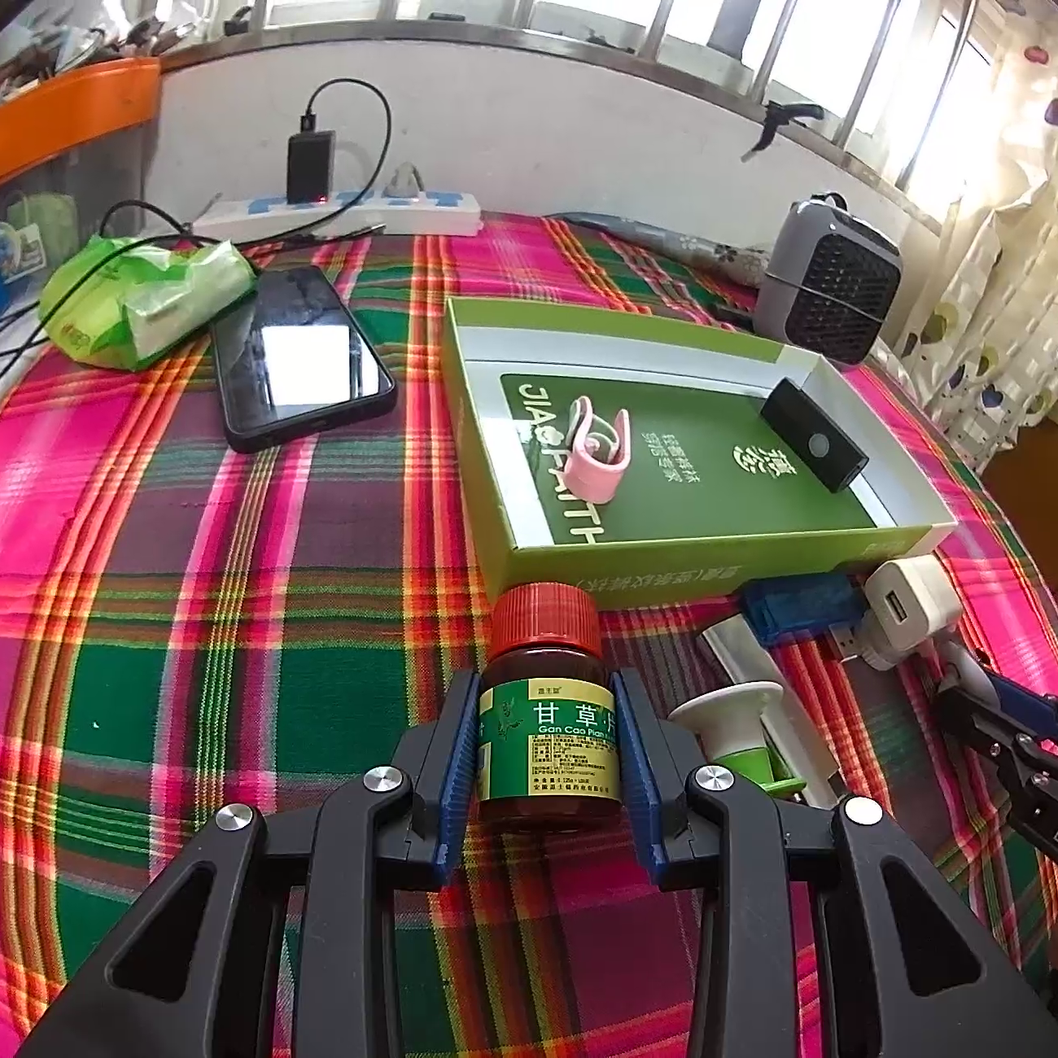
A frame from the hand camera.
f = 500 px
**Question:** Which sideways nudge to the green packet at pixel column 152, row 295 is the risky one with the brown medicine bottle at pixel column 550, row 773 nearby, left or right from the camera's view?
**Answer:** right

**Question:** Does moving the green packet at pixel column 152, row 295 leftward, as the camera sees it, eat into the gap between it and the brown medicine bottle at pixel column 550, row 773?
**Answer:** no

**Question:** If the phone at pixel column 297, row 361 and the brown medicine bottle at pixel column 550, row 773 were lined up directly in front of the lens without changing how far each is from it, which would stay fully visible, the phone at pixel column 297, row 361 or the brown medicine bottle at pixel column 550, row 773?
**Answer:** the brown medicine bottle

